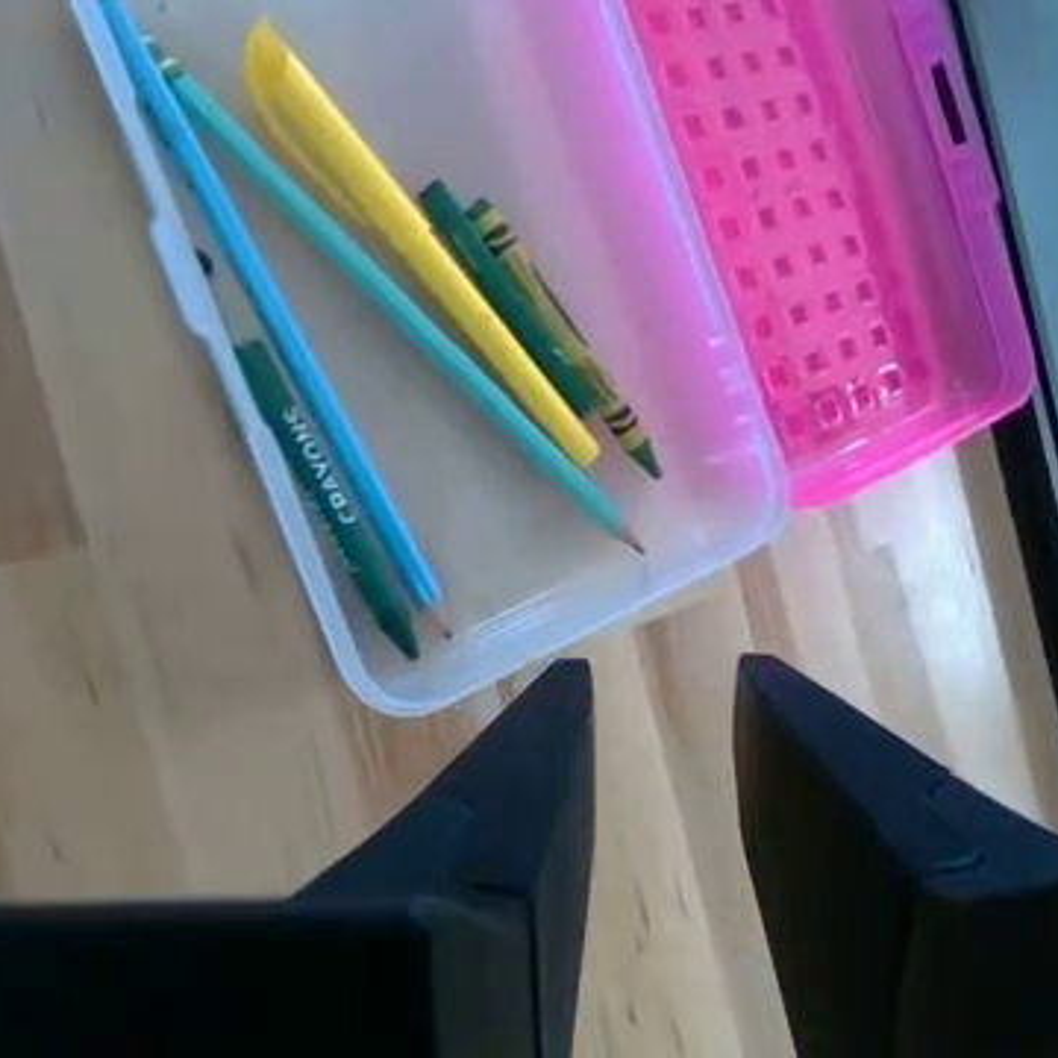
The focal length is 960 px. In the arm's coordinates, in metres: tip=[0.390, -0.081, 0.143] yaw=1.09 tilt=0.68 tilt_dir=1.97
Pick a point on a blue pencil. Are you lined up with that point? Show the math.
Blue pencil: pixel (392, 295)
Where the gripper would land if lowered vertically: (344, 683)
Gap right in the picture ~ 0.009 m
Gap up in the picture ~ 0.103 m
Picture right, in the arm's axes = (cos(yaw), sin(yaw)) = (cos(1.09), sin(1.09)) = (0.462, 0.887)
Picture up, in the arm's axes = (-sin(yaw), cos(yaw)) = (-0.887, 0.462)
Move = gap right * picture right + gap up * picture up = 0.009 * (0.462, 0.887) + 0.103 * (-0.887, 0.462) = (-0.087, 0.056) m
New position = tip + move = (0.390, -0.081) + (-0.087, 0.056) = (0.303, -0.025) m
Distance to move = sqrt((-0.087)**2 + 0.056**2) = 0.103 m
Lined up (within 0.02 m)? 0.103 >= 0.02, so no
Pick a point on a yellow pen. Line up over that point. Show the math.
Yellow pen: pixel (380, 201)
Where the gripper would land if lowered vertically: (344, 683)
Gap right in the picture ~ 0.002 m
Gap up in the picture ~ 0.124 m
Picture right, in the arm's axes = (cos(yaw), sin(yaw)) = (cos(1.09), sin(1.09)) = (0.462, 0.887)
Picture up, in the arm's axes = (-sin(yaw), cos(yaw)) = (-0.887, 0.462)
Move = gap right * picture right + gap up * picture up = 0.002 * (0.462, 0.887) + 0.124 * (-0.887, 0.462) = (-0.109, 0.059) m
New position = tip + move = (0.390, -0.081) + (-0.109, 0.059) = (0.281, -0.022) m
Distance to move = sqrt((-0.109)**2 + 0.059**2) = 0.124 m
Lined up to begin with (within 0.02 m)? 0.124 >= 0.02, so no
